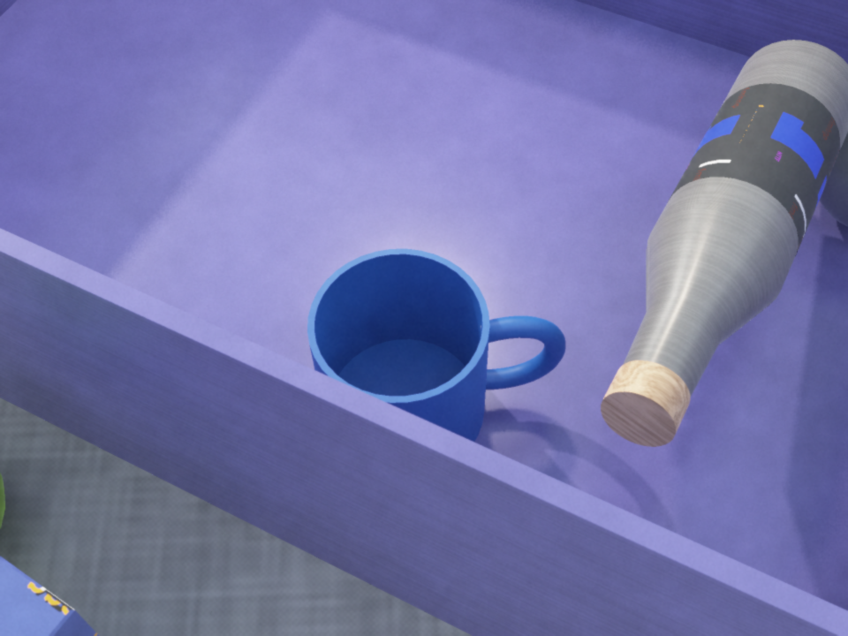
How much farther from the camera is the point at (x=86, y=208) than the point at (x=753, y=132), in m?
Answer:
0.121 m
Find out if the point at (x=295, y=187) is farther than 0.3 m from the camera
Write 1 for yes and 0 for no.
Answer:
1
Check whether the distance from the camera to the mug seen at (x=420, y=337) exceeds 0.3 m. Write 1 for yes and 0 for no.
Answer:
1
Which is at less depth: the point at (x=37, y=124) or the bottle seen at (x=730, y=229)?
Answer:
the bottle seen at (x=730, y=229)
Would you say the point at (x=677, y=590) is behind the point at (x=661, y=204), depth-wise, from the camera's view? Write 1 for yes and 0 for no.
Answer:
0
